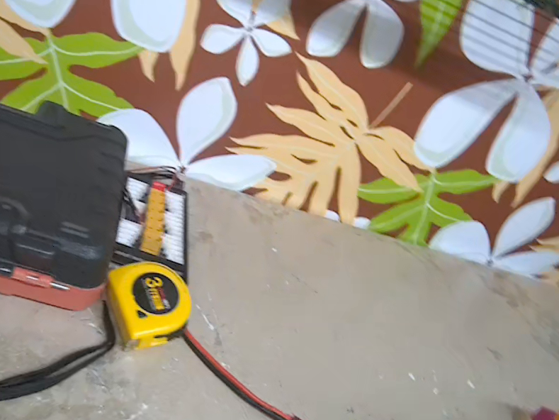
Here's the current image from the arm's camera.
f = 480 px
What's the depth of the surface at [217, 61] in this frame?
a) 2.5 inches
b) 21.0 inches
c) 10.3 inches
d) 5.0 inches
b
Can you tell how far the surface at [119, 278] is from the camera?
a) 12.7 inches
b) 24.2 inches
a
Which sits in front relative to the camera, the surface at [286, 137] or the surface at [405, 363]?
a) the surface at [286, 137]
b) the surface at [405, 363]
b
Range to the surface at [312, 371]?
a) 120.8 inches
b) 30.5 inches
c) 15.3 inches
d) 60.7 inches
c
